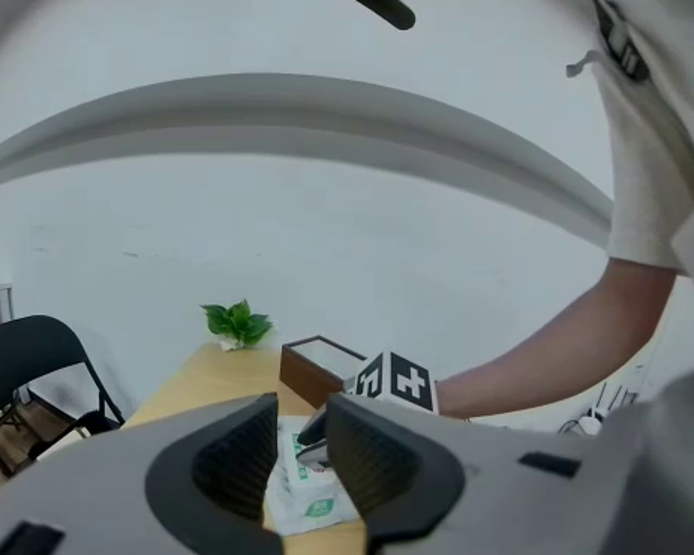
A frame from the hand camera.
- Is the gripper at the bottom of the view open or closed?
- Open
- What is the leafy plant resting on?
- The table
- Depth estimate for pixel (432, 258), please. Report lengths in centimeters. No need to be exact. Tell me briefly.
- Roughly 72 cm.
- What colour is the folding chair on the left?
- Black
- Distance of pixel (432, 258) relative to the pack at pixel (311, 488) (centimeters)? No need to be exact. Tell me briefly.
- It comes to 67 cm.
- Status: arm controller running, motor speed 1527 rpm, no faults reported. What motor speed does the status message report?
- The reported motor speed is 1527 rpm.
